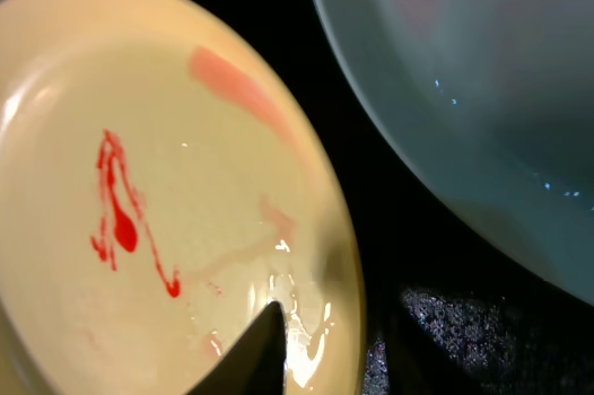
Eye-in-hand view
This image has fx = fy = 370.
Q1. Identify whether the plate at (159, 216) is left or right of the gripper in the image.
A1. Left.

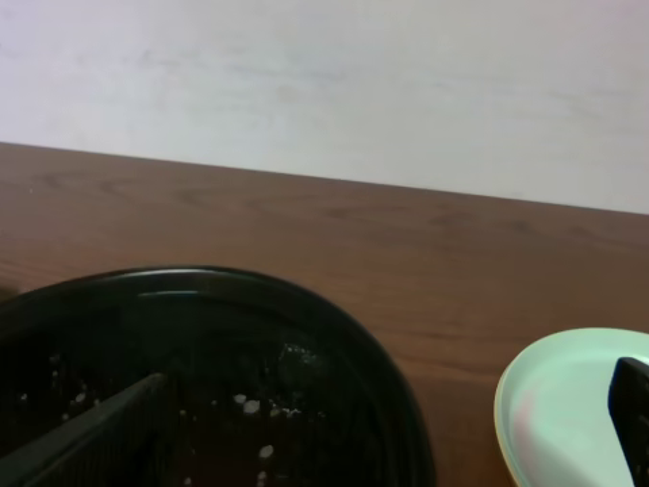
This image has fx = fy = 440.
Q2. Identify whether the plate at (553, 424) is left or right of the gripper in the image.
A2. Right.

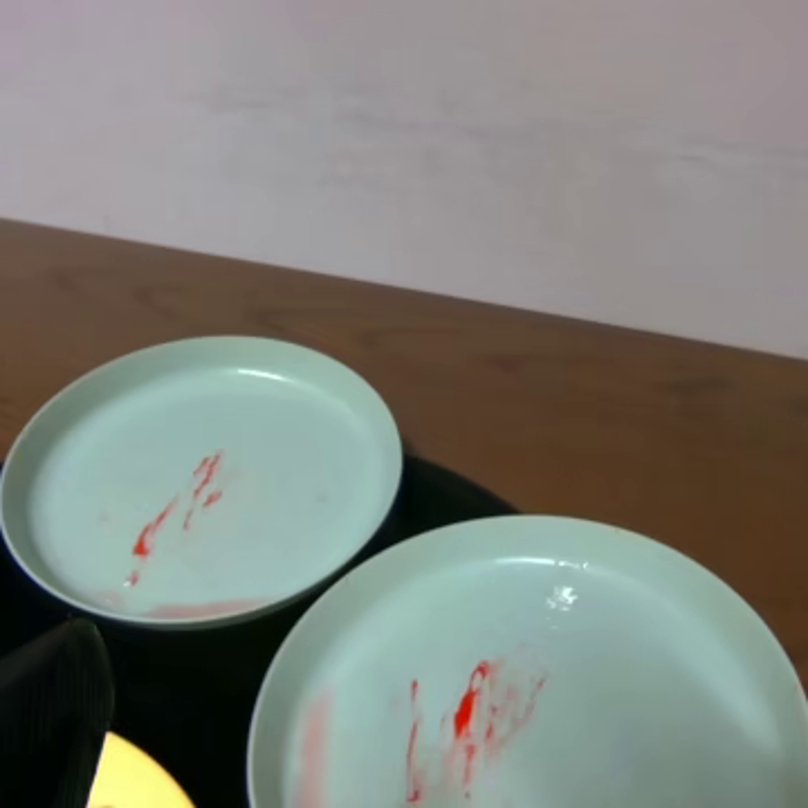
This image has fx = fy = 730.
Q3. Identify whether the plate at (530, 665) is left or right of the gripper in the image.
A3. Right.

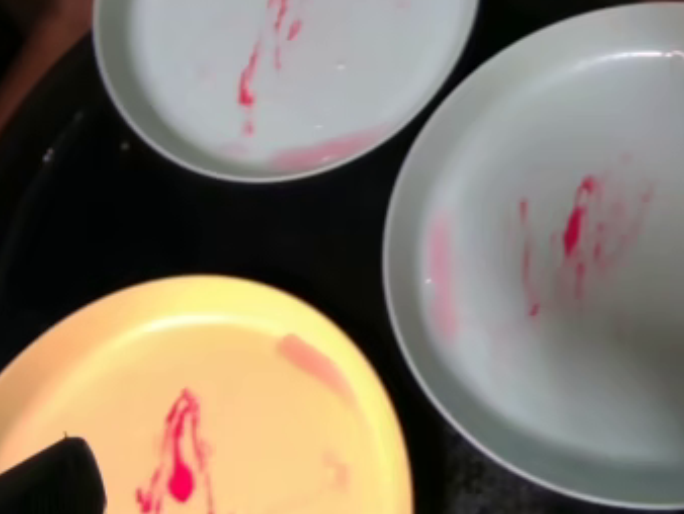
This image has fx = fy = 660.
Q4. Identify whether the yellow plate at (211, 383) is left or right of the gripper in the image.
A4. Left.

